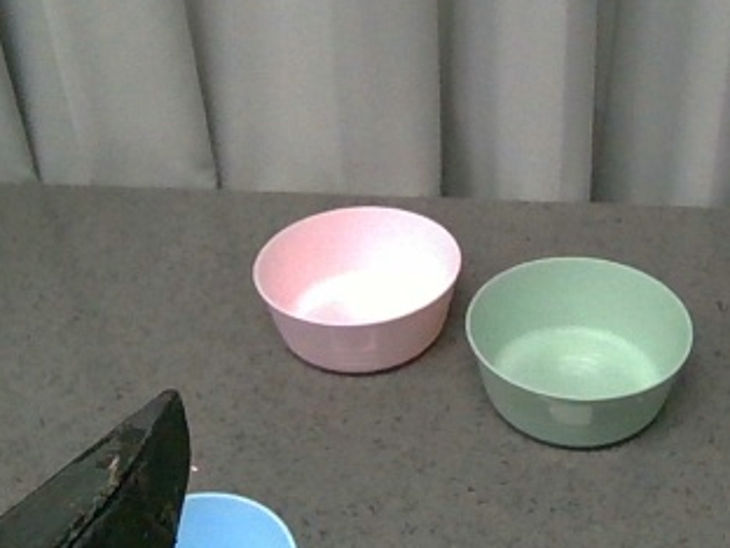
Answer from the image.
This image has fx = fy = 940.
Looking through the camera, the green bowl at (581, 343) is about 54.4 cm away.
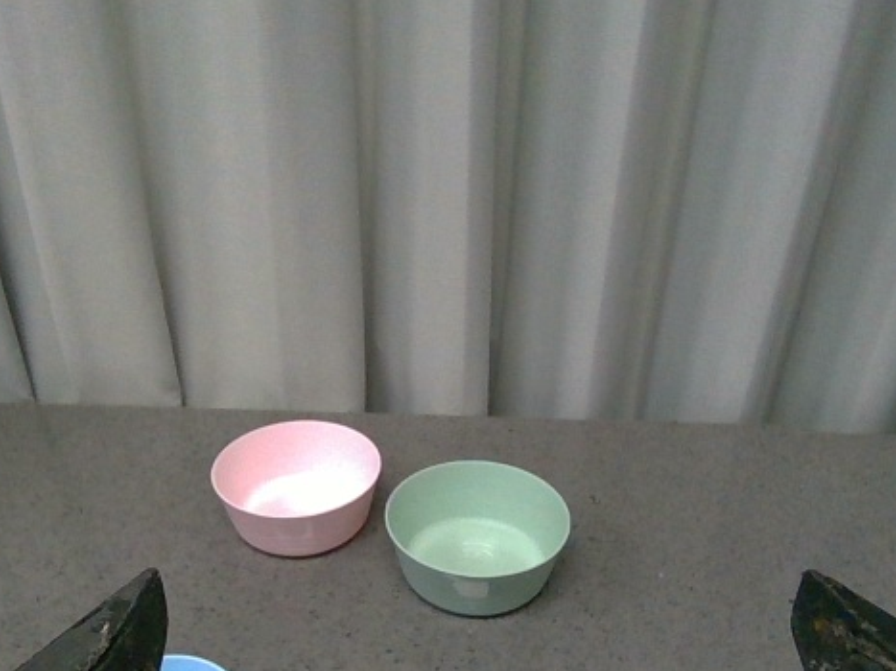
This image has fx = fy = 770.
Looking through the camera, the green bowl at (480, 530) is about 54.5 cm away.
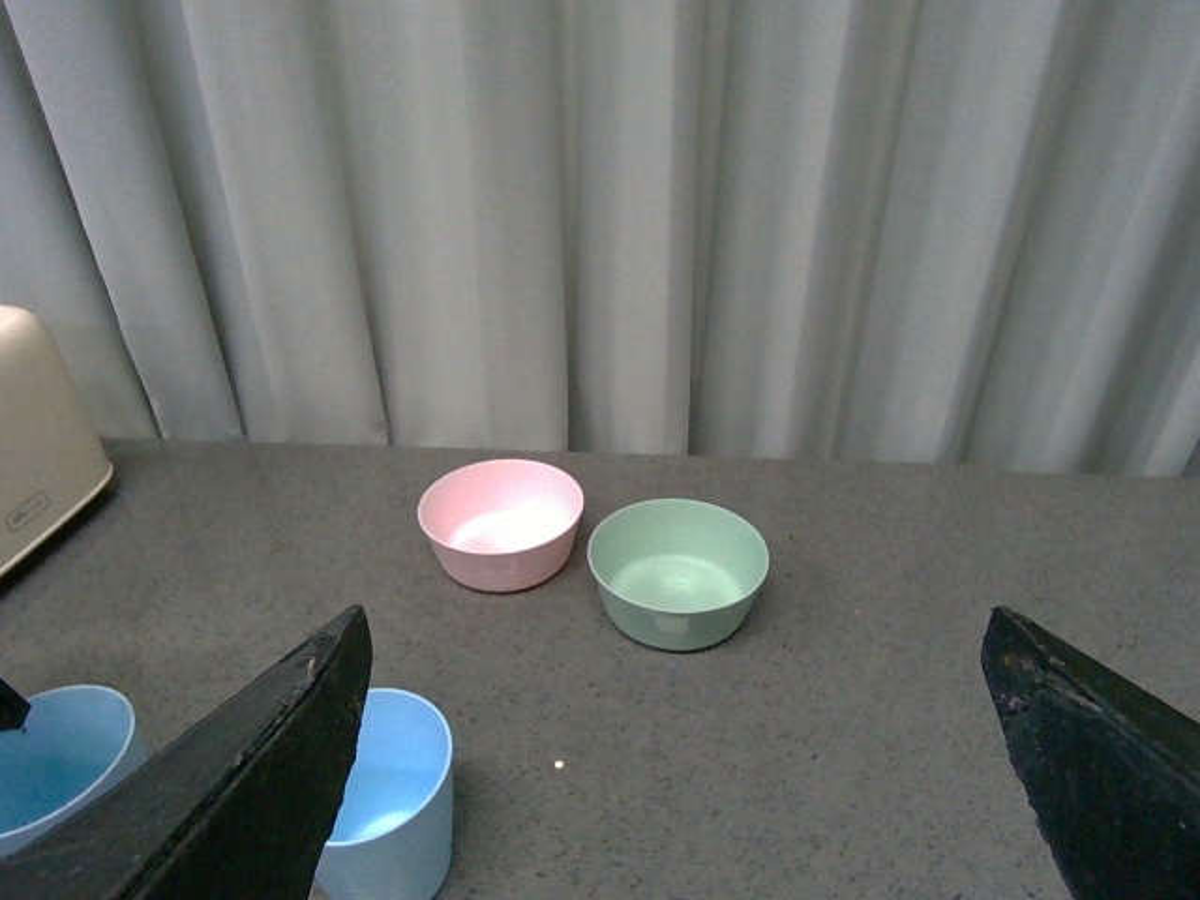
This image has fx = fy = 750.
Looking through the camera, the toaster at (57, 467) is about 57.3 cm away.
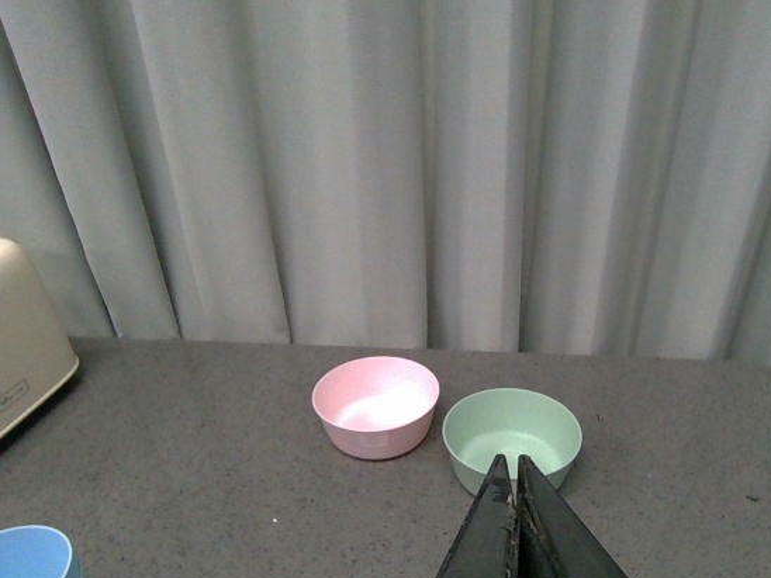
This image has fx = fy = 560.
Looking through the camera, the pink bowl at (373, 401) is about 58.9 cm away.
